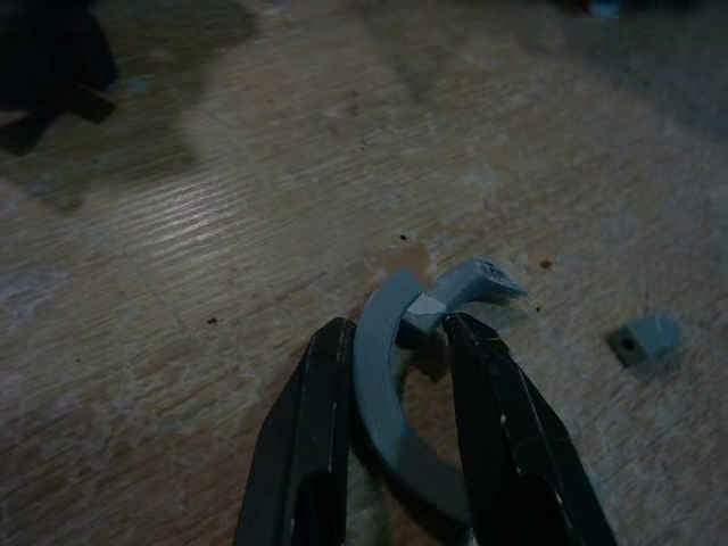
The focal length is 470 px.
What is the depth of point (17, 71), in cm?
11.2
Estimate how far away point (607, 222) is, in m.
0.150
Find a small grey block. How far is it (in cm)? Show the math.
Position in the image: (647, 339)
Endpoints: (616, 354), (677, 324)
Apparent size = √((677 − 616)² + (354 − 324)²) = 68 px
Actual size ≈ 1.8 cm
Depth = focal length × actual size ÷ apparent size = 470 × 1.8 ÷ 68 = 12.4 cm
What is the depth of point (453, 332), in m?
0.105
